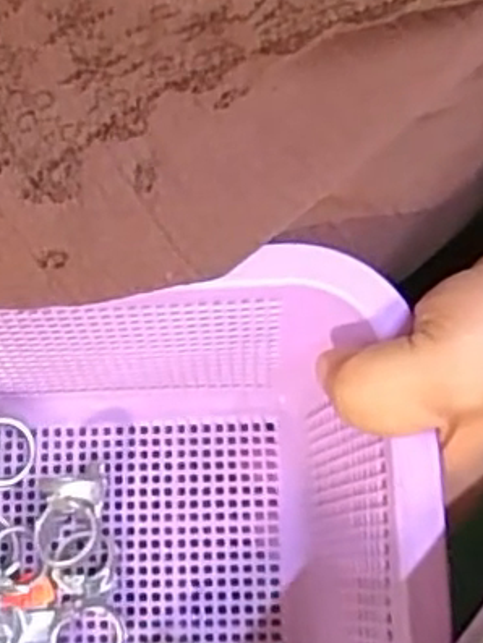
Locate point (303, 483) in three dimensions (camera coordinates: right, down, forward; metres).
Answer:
(0.022, 0.056, 0.329)

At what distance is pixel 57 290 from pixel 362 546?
12.7 cm

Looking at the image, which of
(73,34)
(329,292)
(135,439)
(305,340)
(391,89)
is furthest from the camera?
(135,439)

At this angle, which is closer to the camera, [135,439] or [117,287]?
[117,287]

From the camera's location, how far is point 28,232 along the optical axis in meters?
0.187

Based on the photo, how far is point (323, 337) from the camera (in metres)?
0.297

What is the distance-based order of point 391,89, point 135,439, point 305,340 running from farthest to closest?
1. point 135,439
2. point 305,340
3. point 391,89

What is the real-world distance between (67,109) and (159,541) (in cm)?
20.0

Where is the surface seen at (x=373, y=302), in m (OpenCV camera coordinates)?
(0.038, -0.006, 0.270)

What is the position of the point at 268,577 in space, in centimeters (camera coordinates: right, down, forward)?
(0.9, 8.8, 32.8)

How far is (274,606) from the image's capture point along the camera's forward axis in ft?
1.065

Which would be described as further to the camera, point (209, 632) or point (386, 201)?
point (209, 632)

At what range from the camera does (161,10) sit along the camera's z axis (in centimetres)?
15.7

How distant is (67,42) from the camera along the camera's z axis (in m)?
0.156

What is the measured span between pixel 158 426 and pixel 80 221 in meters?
0.161

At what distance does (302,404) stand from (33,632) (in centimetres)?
12.3

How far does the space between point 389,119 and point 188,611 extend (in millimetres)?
184

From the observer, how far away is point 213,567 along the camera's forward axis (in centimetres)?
33.1

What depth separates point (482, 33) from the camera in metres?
0.249

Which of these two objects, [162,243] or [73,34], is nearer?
[73,34]

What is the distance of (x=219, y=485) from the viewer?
339 mm

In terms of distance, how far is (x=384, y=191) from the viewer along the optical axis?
0.285 metres

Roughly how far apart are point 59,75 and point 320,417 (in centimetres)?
19.0
